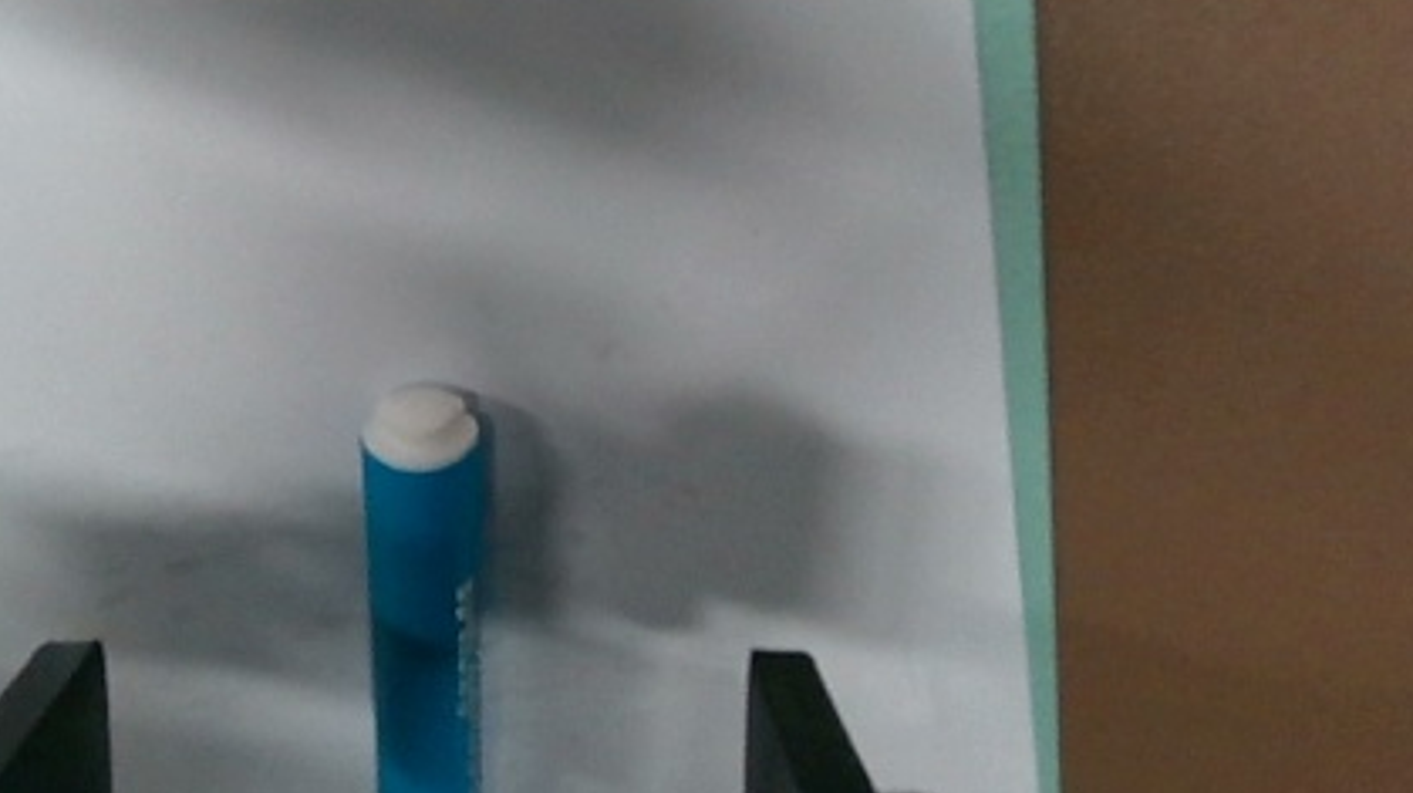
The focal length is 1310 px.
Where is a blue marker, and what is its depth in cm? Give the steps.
Location: (429, 727)
Opposite edges: (376, 706), (480, 706)
Size in the image = 480 − 376 = 104 px
Real size ≈ 1.4 cm
Distance from the camera = focal length × real size / size in the image = 1310 × 1.4 / 104 = 17.6 cm
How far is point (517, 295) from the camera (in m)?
0.173
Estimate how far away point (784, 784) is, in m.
0.128
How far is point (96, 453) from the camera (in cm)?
18.2
